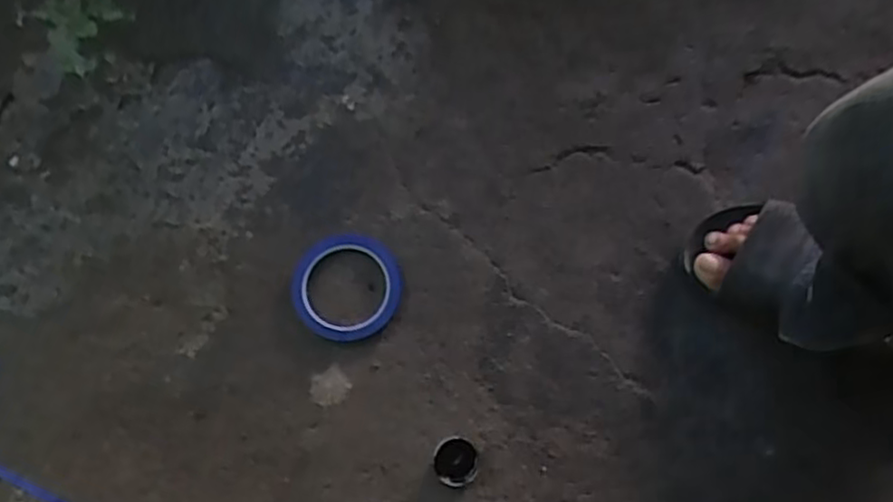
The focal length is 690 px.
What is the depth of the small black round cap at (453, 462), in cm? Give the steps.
Edge pixels: (455, 436), (455, 488)
Physical size: about 4.7 cm
Size in the image = 488 - 436 = 52 px
Distance from the camera = focal length * physical size / size in the image = 690 * 4.7 / 52 = 62.4 cm
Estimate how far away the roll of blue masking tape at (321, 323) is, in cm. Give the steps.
Edge pixels: (291, 288), (402, 288)
Physical size: about 10.6 cm
Size in the image = 402 - 291 = 111 px
Distance from the camera = focal length * physical size / size in the image = 690 * 10.6 / 111 = 65.9 cm
